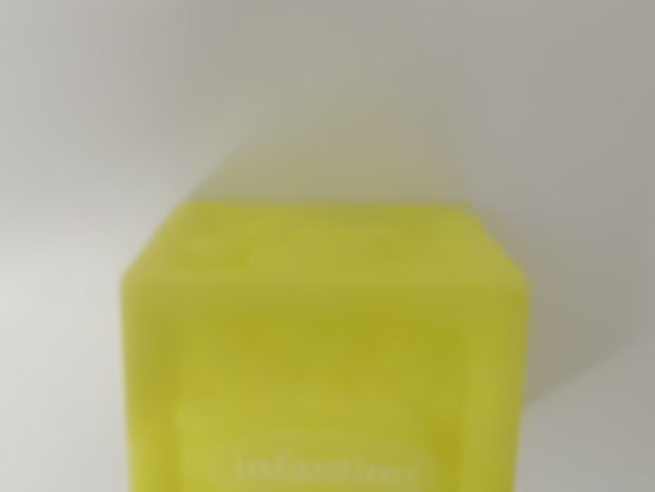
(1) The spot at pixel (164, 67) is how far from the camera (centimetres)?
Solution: About 15.8 centimetres.
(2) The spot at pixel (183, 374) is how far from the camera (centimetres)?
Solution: About 11.2 centimetres.
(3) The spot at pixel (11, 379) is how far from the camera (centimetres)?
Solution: About 17.1 centimetres.
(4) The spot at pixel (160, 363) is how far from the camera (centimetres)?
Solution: About 11.2 centimetres.
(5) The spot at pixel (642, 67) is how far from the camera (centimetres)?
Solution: About 16.1 centimetres.
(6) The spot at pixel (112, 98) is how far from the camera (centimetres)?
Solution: About 15.9 centimetres.
